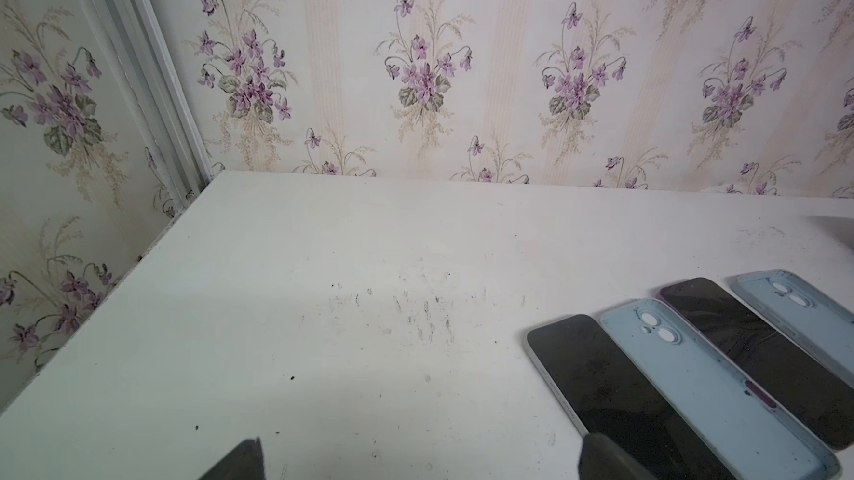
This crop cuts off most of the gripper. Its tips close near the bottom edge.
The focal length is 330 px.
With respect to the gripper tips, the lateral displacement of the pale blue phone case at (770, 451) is 23.5 centimetres to the right.
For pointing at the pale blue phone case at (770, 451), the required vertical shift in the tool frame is down.
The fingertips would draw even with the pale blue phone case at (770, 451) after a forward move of 8.0 centimetres.
